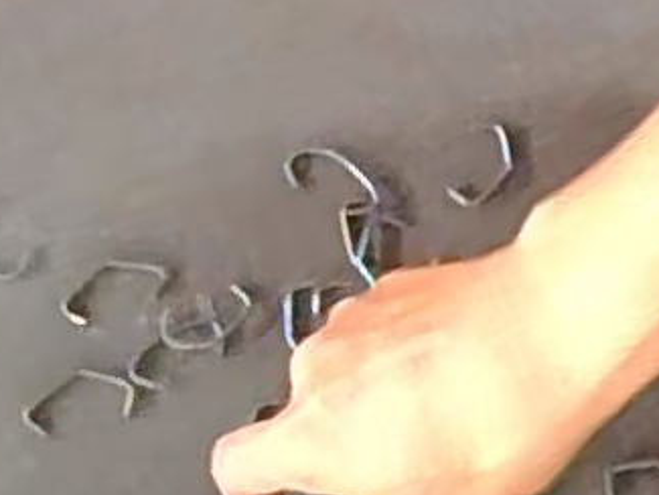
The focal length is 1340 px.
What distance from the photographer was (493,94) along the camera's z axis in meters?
0.47

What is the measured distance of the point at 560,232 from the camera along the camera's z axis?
0.33m

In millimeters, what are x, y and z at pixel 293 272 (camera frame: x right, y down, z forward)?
(-12, 9, 451)

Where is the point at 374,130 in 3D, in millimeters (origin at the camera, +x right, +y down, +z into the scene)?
(16, -41, 471)

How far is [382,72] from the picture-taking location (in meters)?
0.48

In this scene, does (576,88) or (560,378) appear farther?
(576,88)

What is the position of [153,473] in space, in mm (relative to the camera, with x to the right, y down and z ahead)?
(-57, 73, 427)

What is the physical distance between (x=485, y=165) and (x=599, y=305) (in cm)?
15.9

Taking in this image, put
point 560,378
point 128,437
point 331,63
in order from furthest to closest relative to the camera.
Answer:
point 331,63, point 128,437, point 560,378

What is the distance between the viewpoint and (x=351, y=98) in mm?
477

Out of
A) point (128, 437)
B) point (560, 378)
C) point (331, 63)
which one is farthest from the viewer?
point (331, 63)

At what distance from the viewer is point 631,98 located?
0.47 metres

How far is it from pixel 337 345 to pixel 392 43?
0.17 metres

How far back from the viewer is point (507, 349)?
320 millimetres

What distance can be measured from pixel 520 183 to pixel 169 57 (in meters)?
0.13

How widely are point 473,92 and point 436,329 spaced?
15.9cm

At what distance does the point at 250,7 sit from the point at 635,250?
0.760ft

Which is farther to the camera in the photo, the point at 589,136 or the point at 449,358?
the point at 589,136

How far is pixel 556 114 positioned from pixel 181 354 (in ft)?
0.50

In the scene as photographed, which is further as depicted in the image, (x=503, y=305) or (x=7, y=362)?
(x=7, y=362)

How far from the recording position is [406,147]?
1.534 ft

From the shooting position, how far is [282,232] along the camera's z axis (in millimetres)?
456

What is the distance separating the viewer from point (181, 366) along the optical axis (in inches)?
17.30
